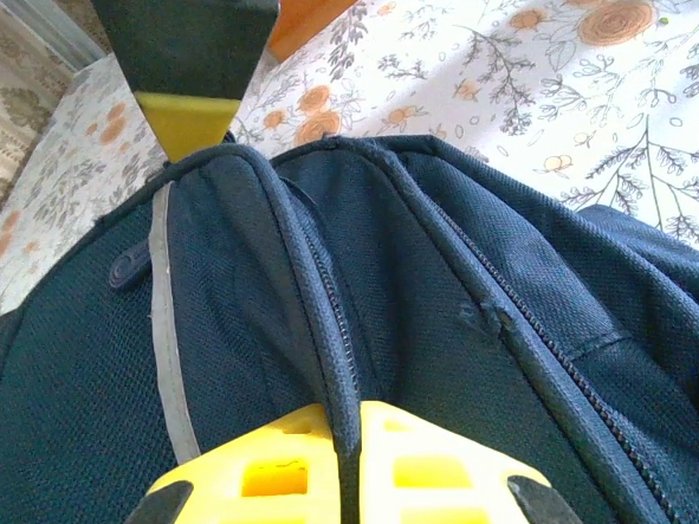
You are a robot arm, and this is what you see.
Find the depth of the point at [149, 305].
around 5.3 inches

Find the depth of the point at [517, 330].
around 3.9 inches

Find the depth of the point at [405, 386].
around 4.4 inches

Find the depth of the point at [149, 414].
around 4.7 inches

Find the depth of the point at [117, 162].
around 18.7 inches

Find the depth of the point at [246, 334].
around 4.7 inches

